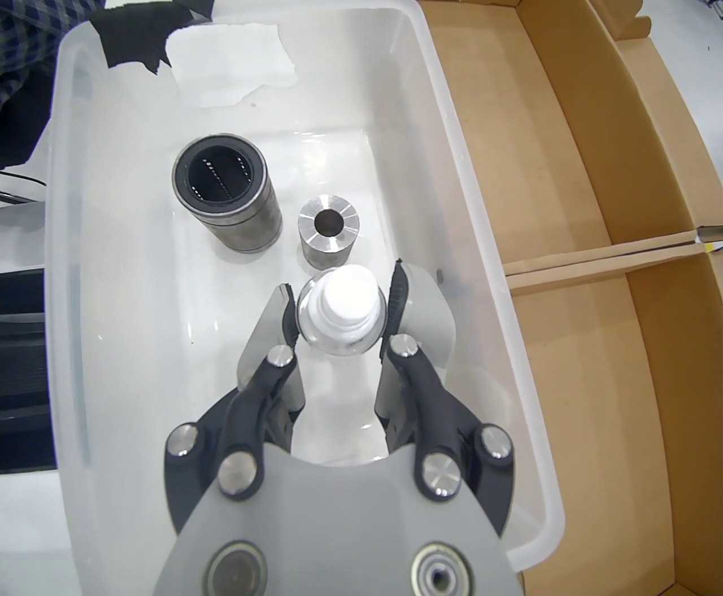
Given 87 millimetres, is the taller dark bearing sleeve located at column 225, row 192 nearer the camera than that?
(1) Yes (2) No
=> (2) No
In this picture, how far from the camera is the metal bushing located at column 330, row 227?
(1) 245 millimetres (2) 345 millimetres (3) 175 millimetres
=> (3) 175 millimetres
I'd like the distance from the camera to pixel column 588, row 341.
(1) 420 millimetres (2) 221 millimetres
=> (2) 221 millimetres
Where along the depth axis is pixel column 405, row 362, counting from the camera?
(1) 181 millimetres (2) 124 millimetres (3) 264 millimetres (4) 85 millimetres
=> (4) 85 millimetres
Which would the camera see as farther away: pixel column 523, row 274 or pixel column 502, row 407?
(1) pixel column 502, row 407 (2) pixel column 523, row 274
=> (2) pixel column 523, row 274
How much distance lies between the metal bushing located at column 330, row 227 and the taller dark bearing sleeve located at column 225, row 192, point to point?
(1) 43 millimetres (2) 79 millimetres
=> (2) 79 millimetres
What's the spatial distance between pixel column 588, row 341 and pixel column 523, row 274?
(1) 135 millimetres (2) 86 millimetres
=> (1) 135 millimetres
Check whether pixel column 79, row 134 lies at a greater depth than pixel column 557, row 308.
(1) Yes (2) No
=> (2) No
